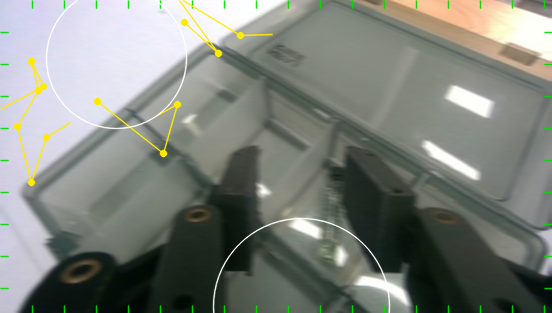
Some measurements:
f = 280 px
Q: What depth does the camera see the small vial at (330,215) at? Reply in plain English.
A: About 158 millimeters from the camera.
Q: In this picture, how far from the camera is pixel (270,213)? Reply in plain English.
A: Its depth is about 141 millimeters.
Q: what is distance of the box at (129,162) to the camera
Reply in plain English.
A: 181 millimeters or so.
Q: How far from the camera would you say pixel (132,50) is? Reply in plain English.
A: 241 millimeters.
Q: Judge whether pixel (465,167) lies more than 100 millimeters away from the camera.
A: yes
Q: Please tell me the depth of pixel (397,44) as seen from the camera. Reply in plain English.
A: The depth is 216 millimeters.
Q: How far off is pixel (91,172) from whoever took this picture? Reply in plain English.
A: It's about 161 millimeters away.
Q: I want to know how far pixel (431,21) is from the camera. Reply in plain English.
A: 222 millimeters from the camera.
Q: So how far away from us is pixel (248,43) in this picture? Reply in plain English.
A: Approximately 209 millimeters.
